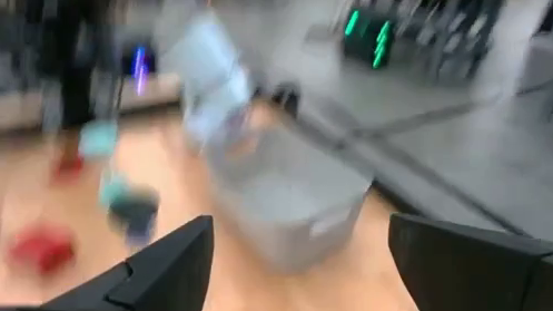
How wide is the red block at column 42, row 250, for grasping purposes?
0.063 m
